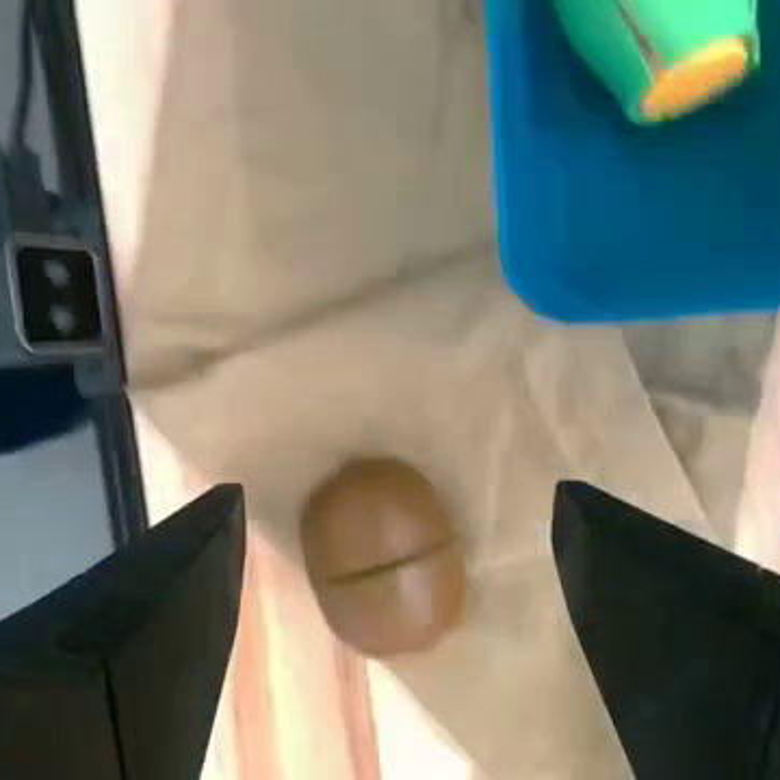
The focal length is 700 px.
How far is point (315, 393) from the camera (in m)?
0.257
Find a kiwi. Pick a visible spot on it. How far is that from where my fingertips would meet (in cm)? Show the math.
Where the fingertips would meet: pixel (410, 514), depth ≈ 10.9 cm
Kiwi: pixel (382, 555), depth ≈ 22.3 cm
Forward = object depth - fingertip depth = 22.3 - 10.9 = 11.4 cm
Right of the fingertips ≈ 0.2 cm
Down from the fingertips ≈ 3.3 cm
Straight-line distance = √(forward² + right² + down²) = √(11.4² + 0.2² + 3.3²) = 11.9 cm
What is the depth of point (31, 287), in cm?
26.4
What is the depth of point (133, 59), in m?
0.286
